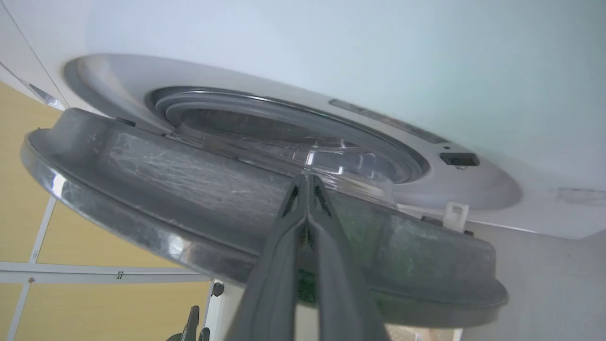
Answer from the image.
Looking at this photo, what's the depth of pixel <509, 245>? 48 centimeters
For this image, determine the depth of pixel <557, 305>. 41 centimeters
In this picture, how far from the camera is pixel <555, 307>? 41 centimeters
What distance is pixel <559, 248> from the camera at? 43 centimeters
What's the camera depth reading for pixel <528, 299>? 44 centimeters
